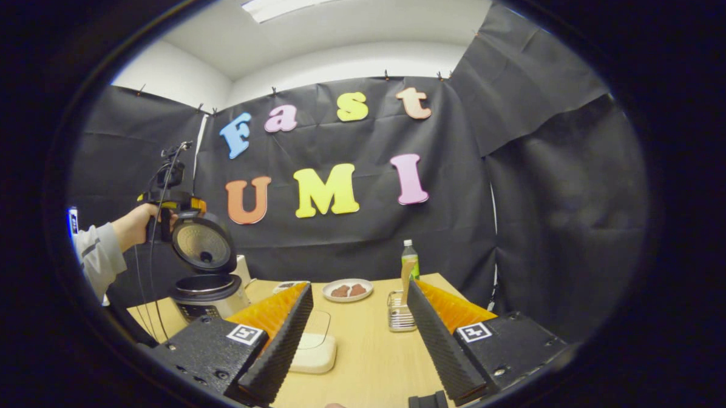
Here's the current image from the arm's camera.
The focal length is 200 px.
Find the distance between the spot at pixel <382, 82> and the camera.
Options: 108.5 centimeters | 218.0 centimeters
108.5 centimeters
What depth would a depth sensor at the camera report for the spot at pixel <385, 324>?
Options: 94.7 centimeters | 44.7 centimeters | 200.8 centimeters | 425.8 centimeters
44.7 centimeters
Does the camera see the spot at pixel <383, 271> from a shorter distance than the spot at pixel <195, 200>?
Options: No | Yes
No
